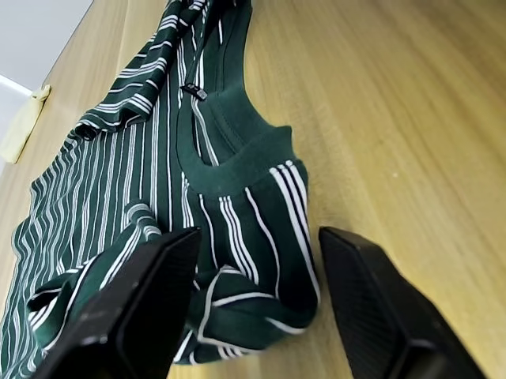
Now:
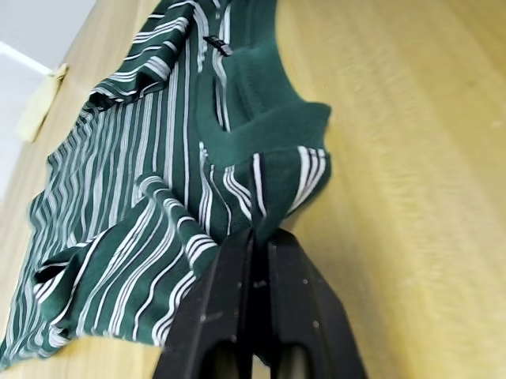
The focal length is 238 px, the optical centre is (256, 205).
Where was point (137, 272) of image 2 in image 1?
hidden
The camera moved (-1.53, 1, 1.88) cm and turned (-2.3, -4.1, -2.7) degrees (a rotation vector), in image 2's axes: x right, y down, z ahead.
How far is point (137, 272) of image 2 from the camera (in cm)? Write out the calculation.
Same point in image 1: hidden, so can't triangulate
Estimated depth ≈ 15.3 cm
